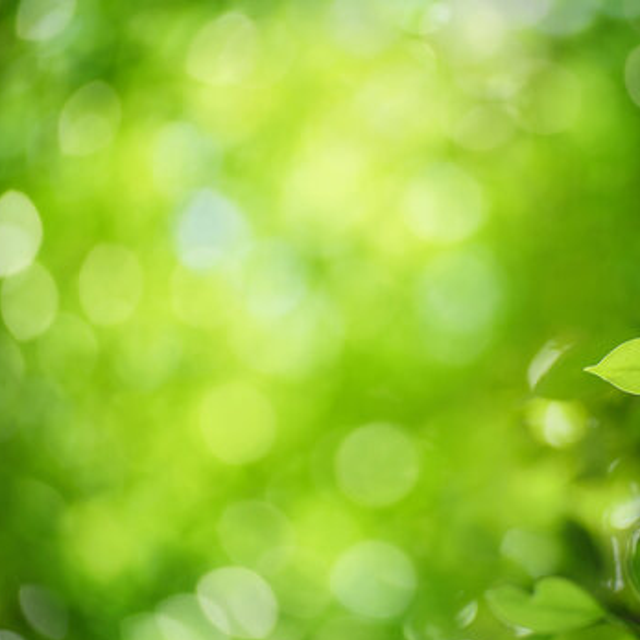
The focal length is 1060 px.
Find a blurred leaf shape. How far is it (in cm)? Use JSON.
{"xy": [545, 605], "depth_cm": 38.7}
